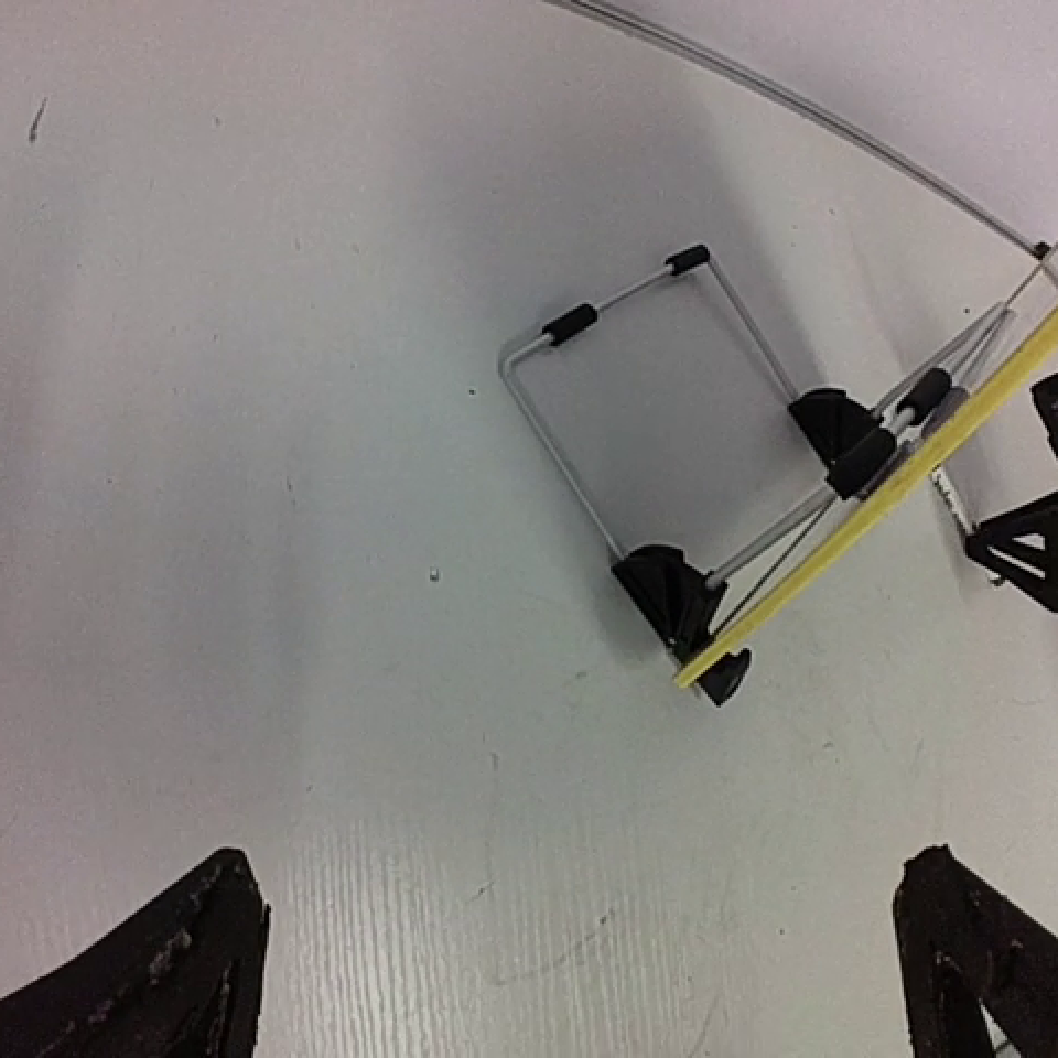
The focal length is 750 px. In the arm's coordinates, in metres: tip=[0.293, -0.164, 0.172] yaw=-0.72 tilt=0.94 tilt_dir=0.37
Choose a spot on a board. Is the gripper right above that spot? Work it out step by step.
Board: at (587, 880)
Where the gripper would land: (320, 815)
Offset right in the image ~ 0.106 m
Offset up in the image ~ -0.025 m
Image right, in the arm's axes = (cos(yaw), sin(yaw)) = (cos(-0.72), sin(-0.72)) = (0.752, -0.659)
Image up, in the arm's axes = (-sin(yaw), cos(yaw)) = (0.659, 0.752)
Move = offset right * image right + offset up * image up = 0.106 * (0.752, -0.659) + (-0.025) * (0.659, 0.752) = (0.063, -0.089) m
Target = tip + move = (0.293, -0.164) + (0.063, -0.089) = (0.356, -0.253) m
Distance to move = sqrt(0.063**2 + (-0.089)**2) = 0.109 m
Lined up (within 0.02 m)? 0.109 >= 0.02, so no
